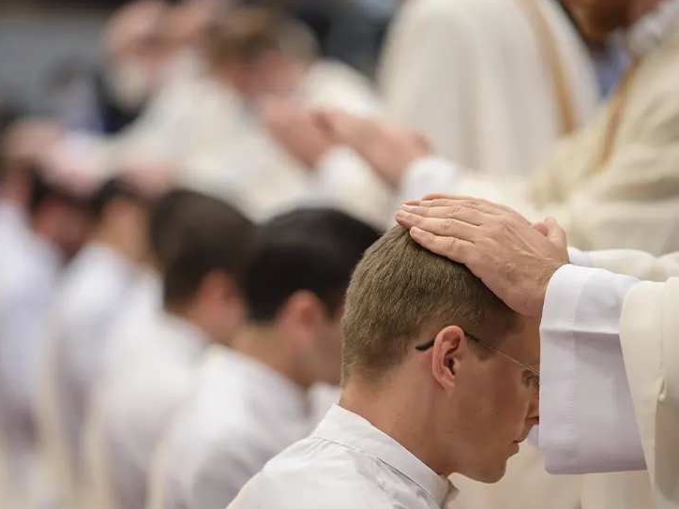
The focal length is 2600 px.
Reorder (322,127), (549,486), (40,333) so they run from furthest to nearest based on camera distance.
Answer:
(40,333) → (322,127) → (549,486)

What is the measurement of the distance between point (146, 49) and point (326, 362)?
9.27m

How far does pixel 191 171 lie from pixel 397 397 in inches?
312

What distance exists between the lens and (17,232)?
14.4m

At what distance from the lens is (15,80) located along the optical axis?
80.1 feet

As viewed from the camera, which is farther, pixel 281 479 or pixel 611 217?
pixel 611 217

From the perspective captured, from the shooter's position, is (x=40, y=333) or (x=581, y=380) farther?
(x=40, y=333)

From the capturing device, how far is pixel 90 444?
8780mm

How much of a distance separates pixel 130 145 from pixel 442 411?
32.7 feet

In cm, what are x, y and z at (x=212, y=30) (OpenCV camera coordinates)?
(-63, -111, 1287)

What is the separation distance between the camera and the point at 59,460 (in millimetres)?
11092

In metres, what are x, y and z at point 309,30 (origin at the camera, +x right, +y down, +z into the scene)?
(-0.24, -1.79, 20.73)

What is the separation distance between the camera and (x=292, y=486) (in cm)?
430

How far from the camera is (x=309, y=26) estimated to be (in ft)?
68.5

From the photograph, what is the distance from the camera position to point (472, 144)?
341 inches

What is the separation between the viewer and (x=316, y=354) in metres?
6.61

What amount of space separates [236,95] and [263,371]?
644 cm

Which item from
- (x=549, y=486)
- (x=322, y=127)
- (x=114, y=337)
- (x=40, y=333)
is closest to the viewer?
(x=549, y=486)

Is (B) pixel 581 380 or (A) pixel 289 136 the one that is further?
(A) pixel 289 136

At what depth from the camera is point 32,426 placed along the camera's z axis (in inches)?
520

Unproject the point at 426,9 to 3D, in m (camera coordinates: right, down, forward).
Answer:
(0.29, -0.82, 8.69)

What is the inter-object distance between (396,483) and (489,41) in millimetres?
4356

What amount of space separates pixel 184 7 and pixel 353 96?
16.5 ft
